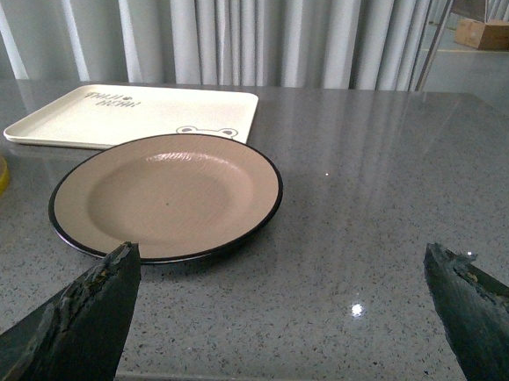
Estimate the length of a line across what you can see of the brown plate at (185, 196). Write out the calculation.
True size ≈ 21.4 cm
Opposite edges: (49, 207), (282, 190)
Size in the image = sqrt((282 - 49)^2 + (207 - 190)^2) = 234 px
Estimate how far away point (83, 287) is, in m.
0.08
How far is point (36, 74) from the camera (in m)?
0.82
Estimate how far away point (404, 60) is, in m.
0.77
